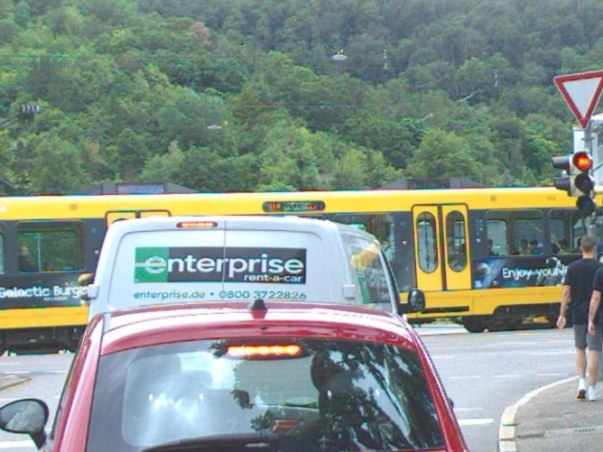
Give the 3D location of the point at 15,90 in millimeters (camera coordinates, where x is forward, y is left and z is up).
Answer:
(38286, 7120, 3213)

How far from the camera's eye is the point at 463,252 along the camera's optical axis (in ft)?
117

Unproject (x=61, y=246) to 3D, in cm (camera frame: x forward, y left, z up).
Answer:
(3616, 570, -51)

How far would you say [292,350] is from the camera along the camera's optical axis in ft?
14.9

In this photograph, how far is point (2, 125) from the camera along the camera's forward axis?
35.8 meters

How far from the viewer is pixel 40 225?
33.5 m

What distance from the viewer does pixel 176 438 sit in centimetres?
406

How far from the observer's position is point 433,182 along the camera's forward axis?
36.1 m

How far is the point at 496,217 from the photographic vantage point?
3864 centimetres

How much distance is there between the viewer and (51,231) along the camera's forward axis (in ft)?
118

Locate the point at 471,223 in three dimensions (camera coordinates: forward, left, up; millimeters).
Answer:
(35904, -4190, 83)

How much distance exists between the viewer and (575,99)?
19.7 meters
